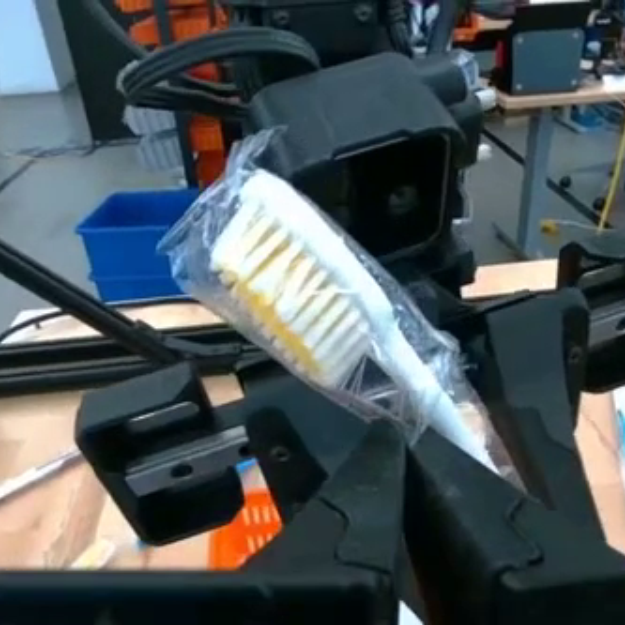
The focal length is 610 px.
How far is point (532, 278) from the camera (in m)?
0.74
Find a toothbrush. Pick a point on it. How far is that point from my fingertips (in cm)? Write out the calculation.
Where the fingertips would meet: pixel (396, 443), depth ≈ 10.9 cm
Toothbrush: pixel (289, 271), depth ≈ 10.1 cm
Ahead = object depth - fingertip depth = 10.1 - 10.9 = -0.8 cm
Right of the fingertips ≈ -1.8 cm
Down from the fingertips ≈ -3.0 cm
Total distance = √(ahead² + right² + down²) = √((-0.8)² + (-1.8)² + (-3.0)²) = 3.6 cm
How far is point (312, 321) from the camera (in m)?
0.10
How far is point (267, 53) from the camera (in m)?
0.17
